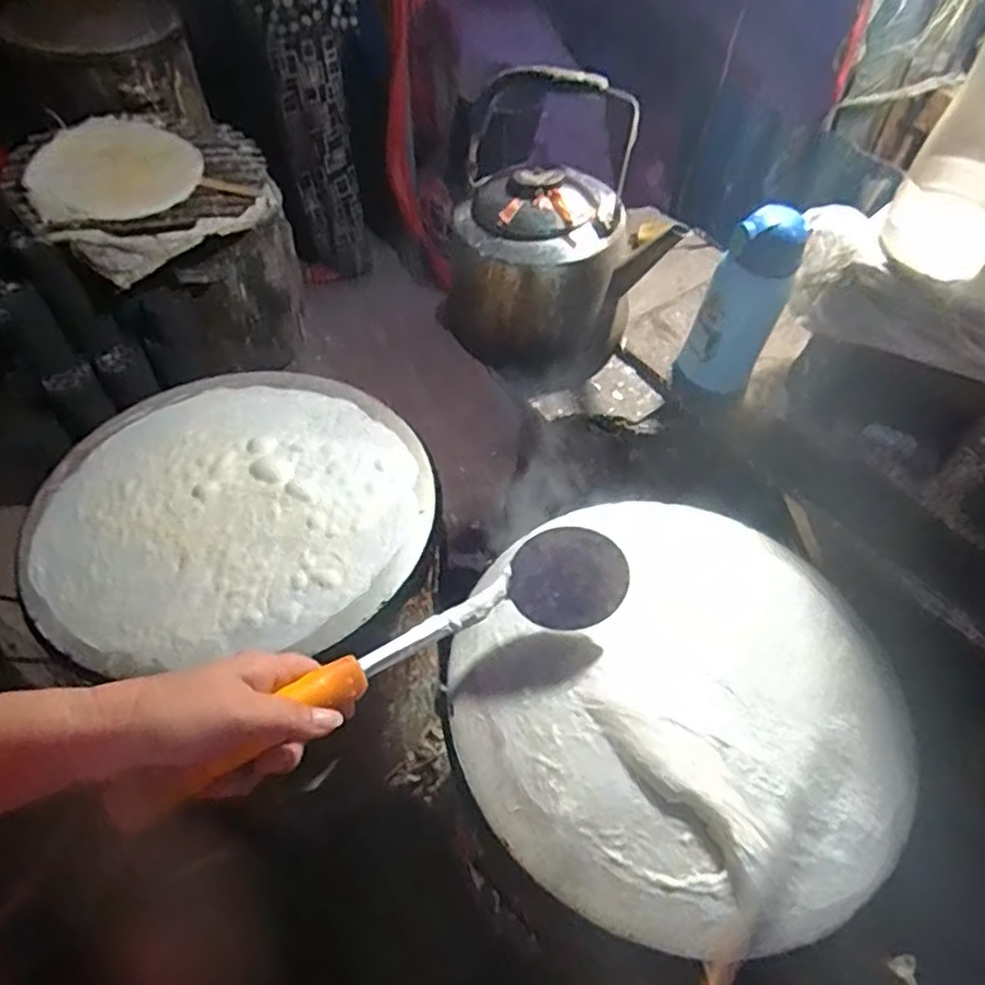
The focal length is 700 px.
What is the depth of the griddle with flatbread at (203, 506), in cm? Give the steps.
Edge pixels: (25, 522), (435, 522)
Real size ~ 40.2 cm
Size in pixels = 435 - 25 = 410 px
Depth = focal length * real size / size in pixels = 700 * 40.2 / 410 = 68.6 cm
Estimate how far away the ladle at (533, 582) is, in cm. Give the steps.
Edge pixels: (109, 799), (627, 565)
Real size ~ 37.4 cm
Size in pixels = sqrt((627 - 109)**2 + (799 - 565)**2) = 568 px
Depth = focal length * real size / size in pixels = 700 * 37.4 / 568 = 46.1 cm
